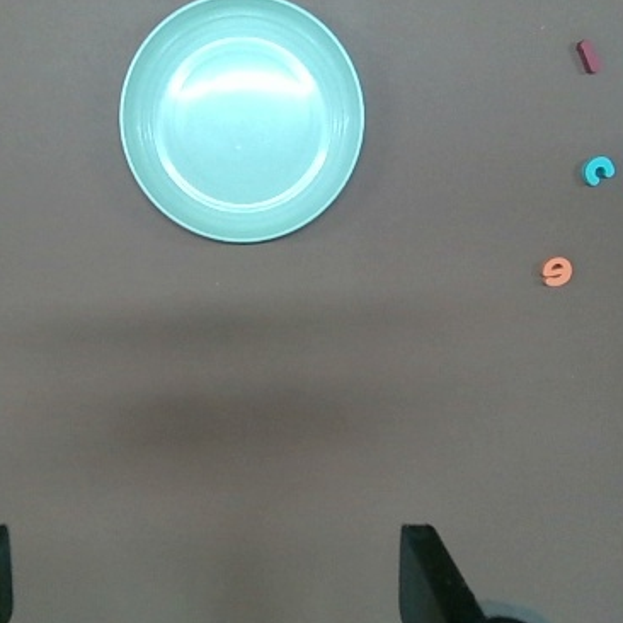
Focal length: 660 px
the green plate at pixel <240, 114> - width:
0.198m
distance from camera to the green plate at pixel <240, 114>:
0.547m
